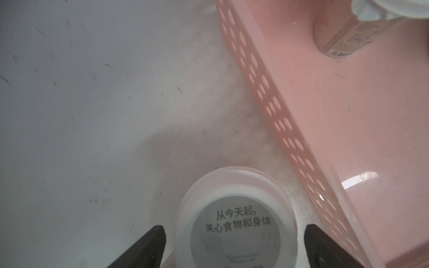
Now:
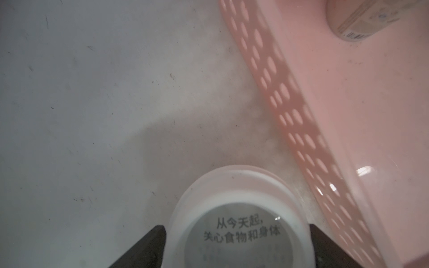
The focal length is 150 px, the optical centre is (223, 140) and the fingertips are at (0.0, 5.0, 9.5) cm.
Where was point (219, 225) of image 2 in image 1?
[218, 217]
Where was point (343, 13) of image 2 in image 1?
[327, 36]
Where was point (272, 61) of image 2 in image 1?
[265, 78]
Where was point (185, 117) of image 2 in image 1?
[191, 124]
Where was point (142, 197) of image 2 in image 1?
[151, 198]
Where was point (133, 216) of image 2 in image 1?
[142, 215]
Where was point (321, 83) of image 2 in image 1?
[311, 94]
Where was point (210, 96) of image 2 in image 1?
[213, 106]
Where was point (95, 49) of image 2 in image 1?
[113, 67]
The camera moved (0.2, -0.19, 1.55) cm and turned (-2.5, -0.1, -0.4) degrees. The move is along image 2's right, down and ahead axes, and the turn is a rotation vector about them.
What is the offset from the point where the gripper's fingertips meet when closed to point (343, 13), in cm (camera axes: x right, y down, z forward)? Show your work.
Match in image 1: (327, 36)
Lens distortion: small
Corrected for the turn = (327, 36) rotated by (2.5, 0.1, 0.4) degrees = (332, 27)
Disparity in y = 27 − 13 = 14 px
Pixels from centre = 27 − 140 = -113 px
Depth = (focal length × move down − pixels from centre × move ahead) ÷ disparity = (150 × (-0.19) − (-113) × 1.55) ÷ 14 = (-28.5 − (-175.15)) ÷ 14 = 146.65 ÷ 14 = 10.5 cm
Right of the camera ≈ 8.4 cm
Down from the camera ≈ -8.4 cm
From the fingertips = (right, down, depth) − fingertips = (8.4, -8.4, 10.5) − (0.0, 5.0, 9.5) = (8.4, -13.4, 1.0) cm
Would the fingertips close on that exact spot? no
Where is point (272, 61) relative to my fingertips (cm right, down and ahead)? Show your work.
Match in image 1: (265, 78)
Lens distortion: small
Corrected for the turn = (265, 78) rotated by (2.5, 0.1, 0.4) degrees = (267, 70)
Disparity in y = 70 − 61 = 9 px, too small to triangulate
Depth ≈ 7.7 cm
Right of the camera ≈ 2.5 cm
Down from the camera ≈ -3.9 cm
From the fingertips = (right, down, depth) − fingertips = (2.5, -3.9, 7.7) − (0.0, 5.0, 9.5) = (2.5, -8.9, -1.8) cm
Would the fingertips close on that exact spot? no
